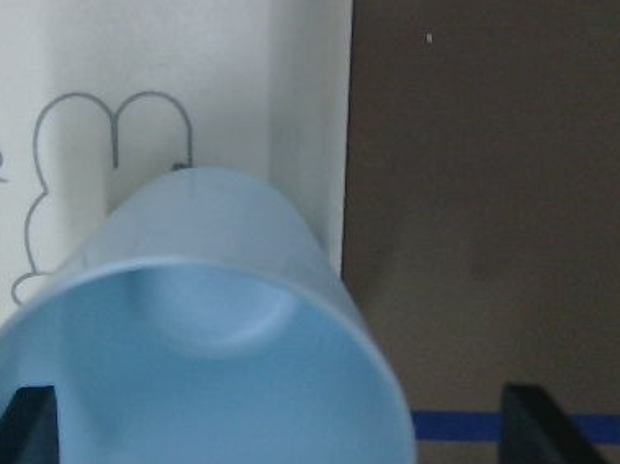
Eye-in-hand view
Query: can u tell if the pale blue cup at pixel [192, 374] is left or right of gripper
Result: left
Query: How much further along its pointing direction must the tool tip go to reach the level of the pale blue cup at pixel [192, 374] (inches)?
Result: roughly 1.4 inches
